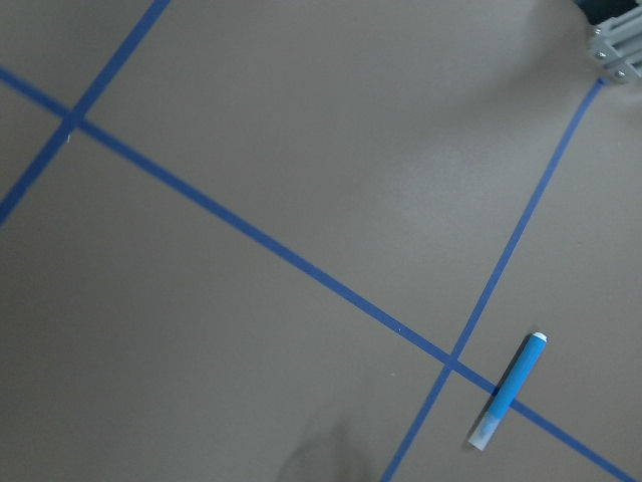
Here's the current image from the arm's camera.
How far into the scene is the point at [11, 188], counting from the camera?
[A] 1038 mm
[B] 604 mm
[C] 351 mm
C

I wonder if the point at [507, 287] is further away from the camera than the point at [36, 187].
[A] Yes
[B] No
A

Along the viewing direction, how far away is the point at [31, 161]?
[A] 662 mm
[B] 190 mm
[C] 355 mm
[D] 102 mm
C

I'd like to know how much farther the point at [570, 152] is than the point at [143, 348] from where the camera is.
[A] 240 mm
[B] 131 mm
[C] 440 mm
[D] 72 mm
B

